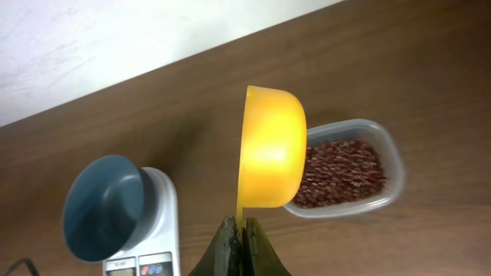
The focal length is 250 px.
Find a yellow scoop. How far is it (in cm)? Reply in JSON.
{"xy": [273, 127], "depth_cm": 10.0}
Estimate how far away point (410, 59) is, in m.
0.419
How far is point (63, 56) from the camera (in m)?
0.544
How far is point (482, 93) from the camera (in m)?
0.366
